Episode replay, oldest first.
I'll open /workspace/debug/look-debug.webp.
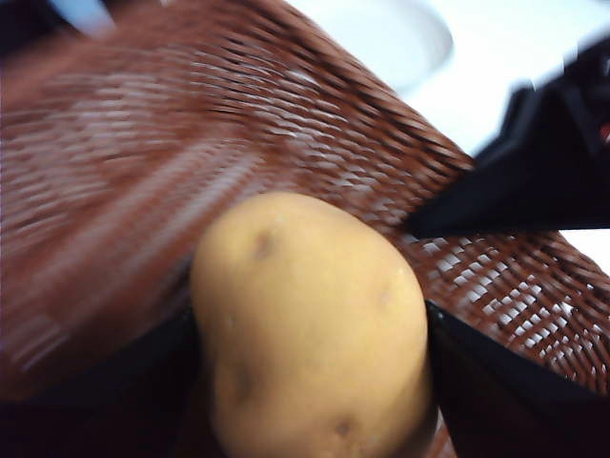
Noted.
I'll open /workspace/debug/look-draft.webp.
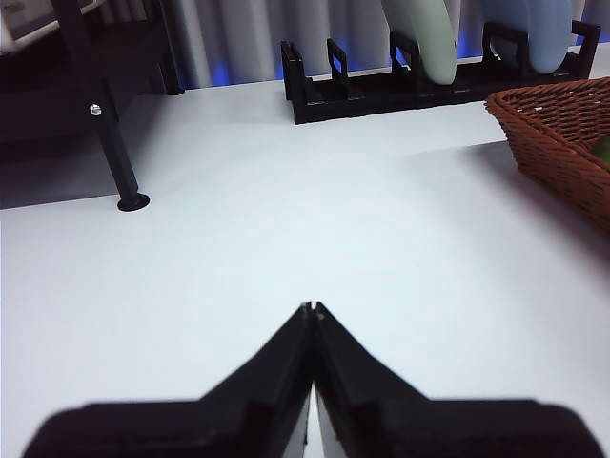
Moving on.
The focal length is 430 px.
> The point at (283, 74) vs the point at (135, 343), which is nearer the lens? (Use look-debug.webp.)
Between the point at (283, 74) and the point at (135, 343), the one more in the foreground is the point at (135, 343).
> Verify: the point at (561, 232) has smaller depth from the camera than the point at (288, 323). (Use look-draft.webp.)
No.
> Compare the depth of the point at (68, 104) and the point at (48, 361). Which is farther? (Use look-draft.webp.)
Between the point at (68, 104) and the point at (48, 361), the one lying at greater depth is the point at (68, 104).
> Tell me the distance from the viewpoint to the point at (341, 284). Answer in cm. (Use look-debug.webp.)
The range from the camera to the point at (341, 284) is 9.6 centimeters.
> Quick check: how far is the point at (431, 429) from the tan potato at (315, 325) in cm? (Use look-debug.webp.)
The point at (431, 429) and the tan potato at (315, 325) sit about 4.4 centimeters from each other.
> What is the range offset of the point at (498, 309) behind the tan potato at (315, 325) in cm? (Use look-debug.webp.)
Along the optical axis, the point at (498, 309) lies beyond the tan potato at (315, 325) by 14.3 centimeters.
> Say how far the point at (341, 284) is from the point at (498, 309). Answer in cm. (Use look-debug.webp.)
Between the point at (341, 284) and the point at (498, 309), the distance is 17.0 centimeters.
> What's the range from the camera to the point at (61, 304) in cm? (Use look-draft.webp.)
The distance between the lens and the point at (61, 304) is 29.6 centimeters.
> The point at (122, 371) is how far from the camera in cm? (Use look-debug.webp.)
The point at (122, 371) lies at roughly 8.9 centimeters from the camera.
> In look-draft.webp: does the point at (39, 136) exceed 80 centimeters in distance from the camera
No.
